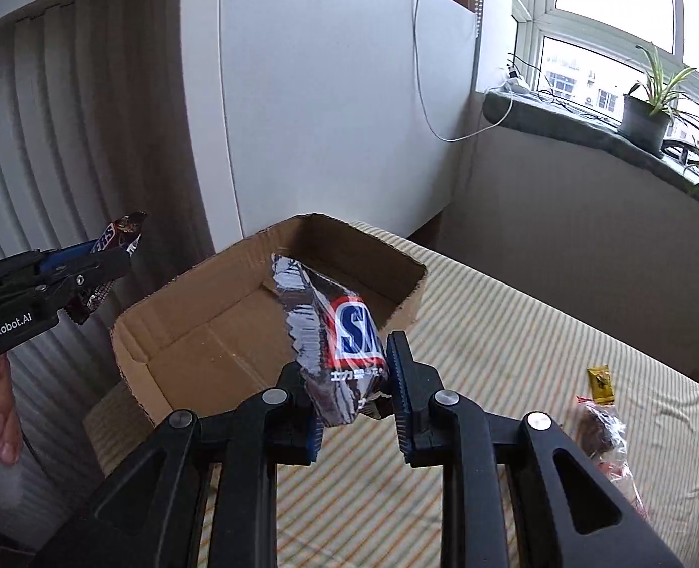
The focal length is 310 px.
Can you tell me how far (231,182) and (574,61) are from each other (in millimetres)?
1455

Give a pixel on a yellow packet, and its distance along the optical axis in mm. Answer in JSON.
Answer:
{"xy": [600, 382], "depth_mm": 230}

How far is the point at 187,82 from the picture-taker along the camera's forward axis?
17.9 cm

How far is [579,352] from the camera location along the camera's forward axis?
268 millimetres

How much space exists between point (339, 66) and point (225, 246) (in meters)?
0.242

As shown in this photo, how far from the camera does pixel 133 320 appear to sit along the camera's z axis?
0.227 metres

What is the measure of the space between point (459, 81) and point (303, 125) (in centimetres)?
44.0

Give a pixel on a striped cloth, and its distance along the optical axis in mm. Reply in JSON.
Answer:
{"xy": [505, 344], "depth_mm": 284}

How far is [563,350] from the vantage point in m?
0.272

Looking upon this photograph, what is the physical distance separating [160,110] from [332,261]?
259 millimetres

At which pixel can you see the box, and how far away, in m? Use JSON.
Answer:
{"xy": [189, 314], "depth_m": 0.276}

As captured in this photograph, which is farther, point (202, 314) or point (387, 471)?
point (202, 314)

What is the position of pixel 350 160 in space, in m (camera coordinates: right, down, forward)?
(0.001, -0.167, 0.398)

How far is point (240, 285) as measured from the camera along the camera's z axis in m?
0.316

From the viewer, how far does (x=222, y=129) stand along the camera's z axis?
0.230m

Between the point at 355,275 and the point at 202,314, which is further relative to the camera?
the point at 355,275

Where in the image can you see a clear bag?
(600, 430)

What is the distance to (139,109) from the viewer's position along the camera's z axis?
248mm

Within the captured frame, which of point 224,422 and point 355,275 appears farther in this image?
point 355,275

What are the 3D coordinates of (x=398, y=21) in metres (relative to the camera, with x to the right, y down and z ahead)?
(0.068, -0.367, 0.314)

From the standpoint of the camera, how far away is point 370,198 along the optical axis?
48.0 cm
